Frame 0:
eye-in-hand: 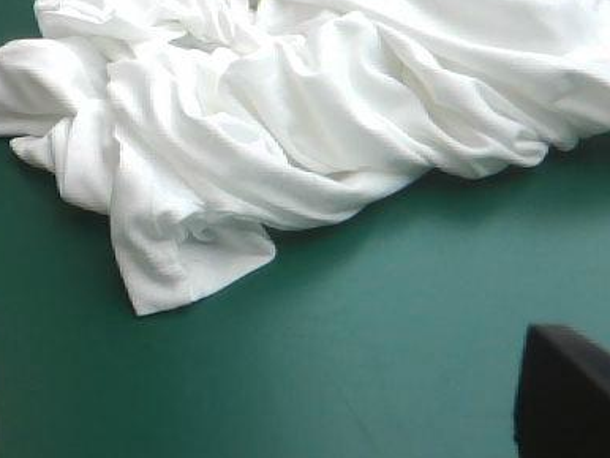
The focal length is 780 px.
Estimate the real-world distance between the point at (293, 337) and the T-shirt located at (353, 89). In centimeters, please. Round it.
11 cm.
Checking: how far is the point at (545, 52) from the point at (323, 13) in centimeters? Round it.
10 cm.
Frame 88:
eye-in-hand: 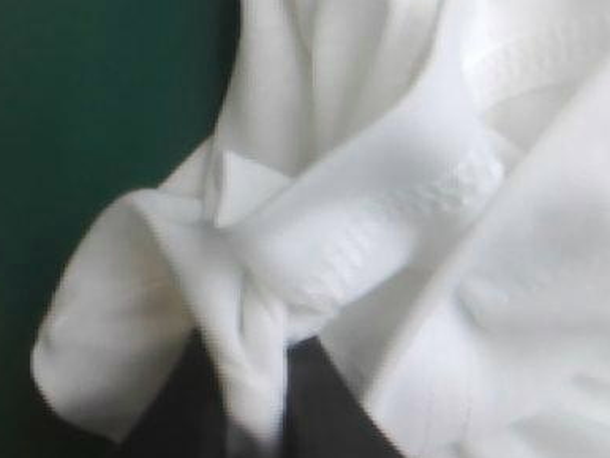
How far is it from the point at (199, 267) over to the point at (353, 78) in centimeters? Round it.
4 cm.
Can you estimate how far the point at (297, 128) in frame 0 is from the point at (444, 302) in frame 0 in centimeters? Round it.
9 cm.
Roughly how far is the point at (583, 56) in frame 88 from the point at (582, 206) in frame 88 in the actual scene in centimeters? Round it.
3 cm.
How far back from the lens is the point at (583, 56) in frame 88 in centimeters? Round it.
13 cm.
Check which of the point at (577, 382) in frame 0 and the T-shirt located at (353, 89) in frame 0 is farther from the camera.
The T-shirt located at (353, 89) in frame 0.
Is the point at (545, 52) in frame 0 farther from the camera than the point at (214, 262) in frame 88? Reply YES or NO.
YES.
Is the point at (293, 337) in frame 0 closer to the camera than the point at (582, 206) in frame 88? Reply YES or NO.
NO.
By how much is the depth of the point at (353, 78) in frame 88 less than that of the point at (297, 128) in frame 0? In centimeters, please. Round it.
21 cm.
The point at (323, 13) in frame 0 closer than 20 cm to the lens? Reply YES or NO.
NO.
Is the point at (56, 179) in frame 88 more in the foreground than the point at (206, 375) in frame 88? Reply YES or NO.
NO.
